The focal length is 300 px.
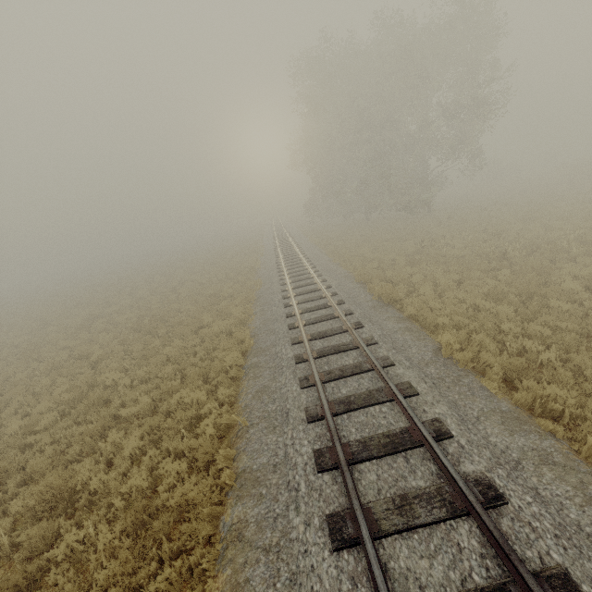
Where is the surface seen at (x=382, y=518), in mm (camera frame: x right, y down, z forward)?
(1230, 3165, 4211)

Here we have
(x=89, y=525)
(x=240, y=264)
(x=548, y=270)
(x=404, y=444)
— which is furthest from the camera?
(x=240, y=264)

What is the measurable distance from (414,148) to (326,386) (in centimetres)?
2741

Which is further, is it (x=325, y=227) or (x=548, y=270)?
(x=325, y=227)

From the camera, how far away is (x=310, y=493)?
16.0ft

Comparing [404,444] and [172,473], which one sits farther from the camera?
[172,473]

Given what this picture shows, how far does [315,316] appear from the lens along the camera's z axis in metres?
11.6

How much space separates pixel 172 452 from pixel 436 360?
22.7 feet

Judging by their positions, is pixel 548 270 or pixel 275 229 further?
pixel 275 229

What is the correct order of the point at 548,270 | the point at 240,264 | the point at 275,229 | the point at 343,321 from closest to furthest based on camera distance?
the point at 343,321 → the point at 548,270 → the point at 240,264 → the point at 275,229

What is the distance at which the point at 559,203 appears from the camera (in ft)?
72.2

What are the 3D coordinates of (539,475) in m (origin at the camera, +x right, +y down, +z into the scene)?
(3.69, 2.73, 4.48)

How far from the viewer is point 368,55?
26453 mm

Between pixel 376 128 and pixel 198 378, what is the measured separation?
2572 cm

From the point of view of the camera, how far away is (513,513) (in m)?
3.96

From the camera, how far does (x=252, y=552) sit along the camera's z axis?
4363 mm

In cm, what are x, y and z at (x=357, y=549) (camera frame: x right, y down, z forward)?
(83, 341, 397)

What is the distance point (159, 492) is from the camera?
6.07m

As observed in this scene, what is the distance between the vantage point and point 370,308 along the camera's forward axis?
11.6m

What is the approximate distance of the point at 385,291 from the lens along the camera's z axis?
11781 millimetres

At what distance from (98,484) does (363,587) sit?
5685 mm

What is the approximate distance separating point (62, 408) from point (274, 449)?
8.57 meters
